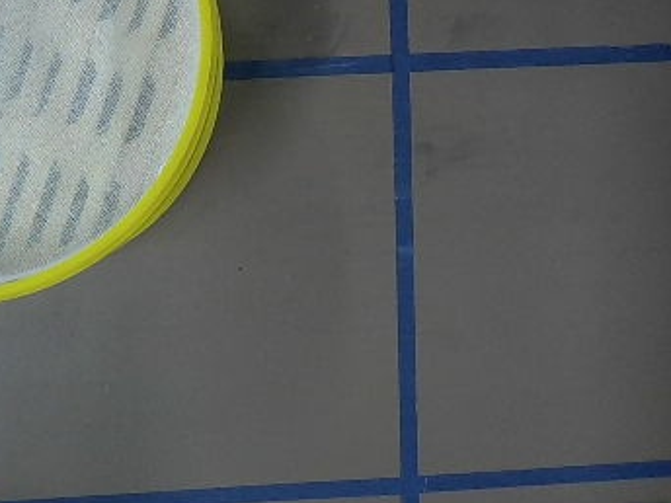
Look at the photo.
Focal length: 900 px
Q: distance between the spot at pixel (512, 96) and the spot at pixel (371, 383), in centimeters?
Approximately 17.8 cm.
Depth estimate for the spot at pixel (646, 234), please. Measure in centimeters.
Approximately 52.2 cm.
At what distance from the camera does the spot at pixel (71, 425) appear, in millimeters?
It's 501 mm away.
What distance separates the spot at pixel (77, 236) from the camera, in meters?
Around 0.398 m.
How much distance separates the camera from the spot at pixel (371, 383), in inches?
The spot at pixel (371, 383) sits about 20.3 in away.
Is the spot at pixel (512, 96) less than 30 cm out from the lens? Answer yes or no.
No.
